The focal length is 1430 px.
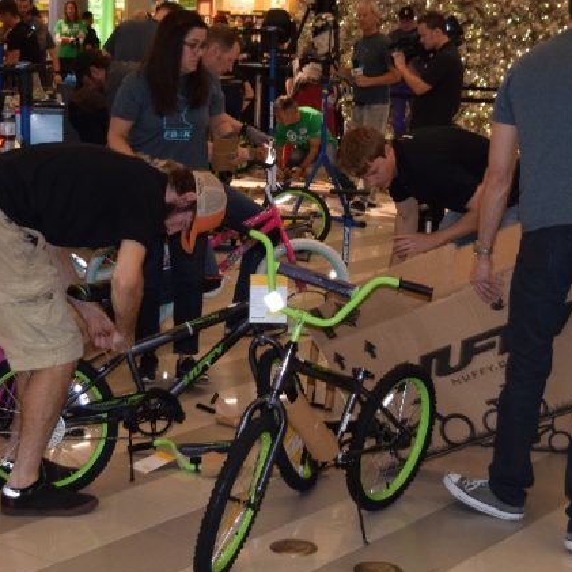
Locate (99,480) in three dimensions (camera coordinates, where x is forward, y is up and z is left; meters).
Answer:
(4.85, -0.65, 0.63)

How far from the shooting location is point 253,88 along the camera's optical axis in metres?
14.0

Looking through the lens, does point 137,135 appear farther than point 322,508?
Yes

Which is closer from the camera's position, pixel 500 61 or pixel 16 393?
pixel 16 393

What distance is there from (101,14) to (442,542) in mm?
26243

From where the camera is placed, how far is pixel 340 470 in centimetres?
497

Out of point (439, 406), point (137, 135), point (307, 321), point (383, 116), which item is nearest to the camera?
point (307, 321)

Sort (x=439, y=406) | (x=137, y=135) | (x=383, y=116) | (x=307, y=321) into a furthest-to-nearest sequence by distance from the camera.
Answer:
(x=383, y=116)
(x=137, y=135)
(x=439, y=406)
(x=307, y=321)

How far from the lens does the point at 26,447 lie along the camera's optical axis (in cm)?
442

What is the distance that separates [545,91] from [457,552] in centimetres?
137

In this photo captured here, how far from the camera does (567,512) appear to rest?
168 inches

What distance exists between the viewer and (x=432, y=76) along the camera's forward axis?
9.23 m

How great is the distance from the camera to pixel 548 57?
412cm

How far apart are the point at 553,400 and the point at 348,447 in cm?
76

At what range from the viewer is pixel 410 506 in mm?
4644

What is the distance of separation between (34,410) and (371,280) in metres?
1.09

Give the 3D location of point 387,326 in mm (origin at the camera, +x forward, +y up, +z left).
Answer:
(4803, -136, -341)

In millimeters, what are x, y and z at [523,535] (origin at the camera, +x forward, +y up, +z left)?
(4415, -766, -729)

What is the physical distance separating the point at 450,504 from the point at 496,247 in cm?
96

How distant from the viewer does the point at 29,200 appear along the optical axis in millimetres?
4185

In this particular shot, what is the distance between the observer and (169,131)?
5940 millimetres

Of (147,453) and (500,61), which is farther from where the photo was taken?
(500,61)

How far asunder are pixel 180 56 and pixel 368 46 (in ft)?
19.2
